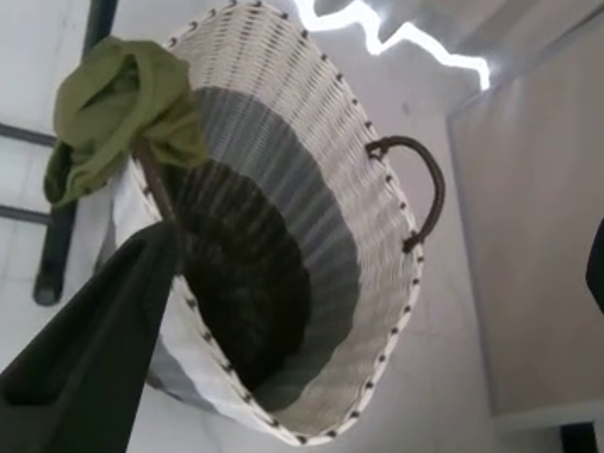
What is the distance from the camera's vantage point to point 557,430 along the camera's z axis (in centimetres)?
124.2

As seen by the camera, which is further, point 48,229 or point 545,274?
point 545,274

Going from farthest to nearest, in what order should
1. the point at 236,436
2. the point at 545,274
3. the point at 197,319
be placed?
1. the point at 545,274
2. the point at 236,436
3. the point at 197,319

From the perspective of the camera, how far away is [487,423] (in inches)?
45.70

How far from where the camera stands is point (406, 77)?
1443 mm

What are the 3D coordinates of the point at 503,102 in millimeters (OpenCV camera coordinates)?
(498, -307, 1326)

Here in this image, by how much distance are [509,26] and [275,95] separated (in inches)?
35.68

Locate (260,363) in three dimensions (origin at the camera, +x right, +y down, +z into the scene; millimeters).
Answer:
(-65, 217, 866)

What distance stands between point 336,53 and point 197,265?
0.704m

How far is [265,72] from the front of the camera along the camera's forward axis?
2.540 feet

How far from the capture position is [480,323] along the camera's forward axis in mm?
1245

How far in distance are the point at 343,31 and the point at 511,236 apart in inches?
26.02

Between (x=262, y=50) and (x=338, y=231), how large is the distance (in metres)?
0.275

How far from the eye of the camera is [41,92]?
1.001 metres

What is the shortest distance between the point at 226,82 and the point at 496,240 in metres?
0.766

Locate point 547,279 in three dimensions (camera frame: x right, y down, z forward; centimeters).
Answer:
(52.1, 11.1, 111.9)

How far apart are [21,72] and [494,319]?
1068 millimetres

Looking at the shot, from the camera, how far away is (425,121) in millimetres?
1416

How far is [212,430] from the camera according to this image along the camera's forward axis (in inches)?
36.18

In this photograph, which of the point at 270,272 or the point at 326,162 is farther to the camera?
the point at 270,272

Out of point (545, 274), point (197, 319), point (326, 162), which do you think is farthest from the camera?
point (545, 274)

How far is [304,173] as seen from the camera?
0.844 m

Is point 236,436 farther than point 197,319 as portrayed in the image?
Yes
